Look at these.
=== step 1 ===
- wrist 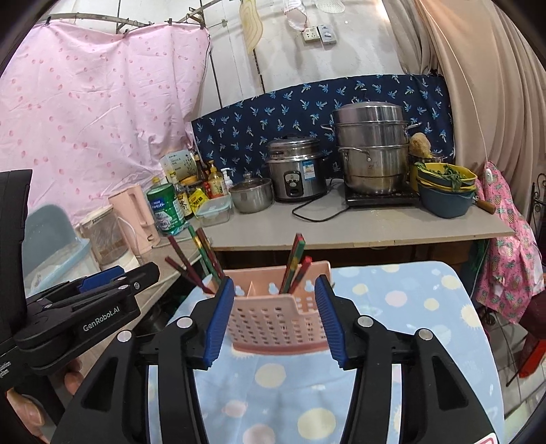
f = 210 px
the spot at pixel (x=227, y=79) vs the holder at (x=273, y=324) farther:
The spot at pixel (x=227, y=79).
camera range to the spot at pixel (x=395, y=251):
0.609 metres.
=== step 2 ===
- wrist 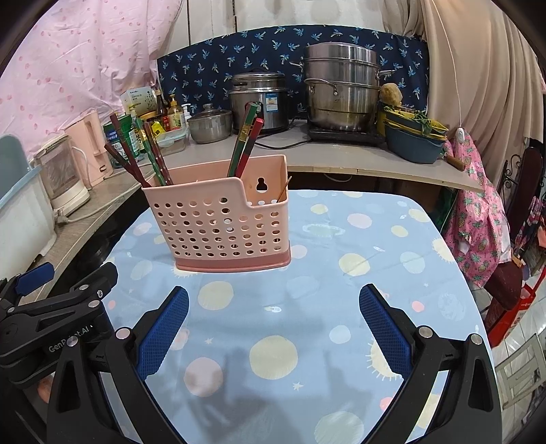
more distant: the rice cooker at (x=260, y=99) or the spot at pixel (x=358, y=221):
The rice cooker at (x=260, y=99).
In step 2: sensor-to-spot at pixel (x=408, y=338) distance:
0.062 metres.
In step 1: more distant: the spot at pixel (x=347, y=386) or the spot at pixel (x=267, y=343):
The spot at pixel (x=267, y=343).
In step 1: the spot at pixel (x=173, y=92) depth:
0.862 metres.
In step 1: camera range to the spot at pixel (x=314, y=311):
0.274 metres.
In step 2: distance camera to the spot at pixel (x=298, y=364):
0.193 metres.
